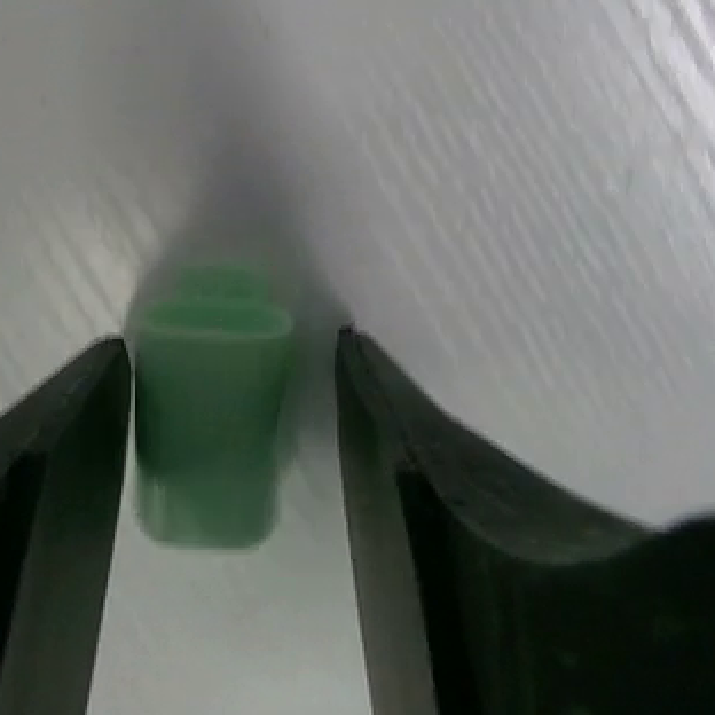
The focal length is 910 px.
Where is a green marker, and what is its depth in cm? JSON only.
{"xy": [216, 344], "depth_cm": 13.5}
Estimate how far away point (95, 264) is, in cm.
15.1
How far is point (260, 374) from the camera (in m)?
0.14
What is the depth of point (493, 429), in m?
0.15
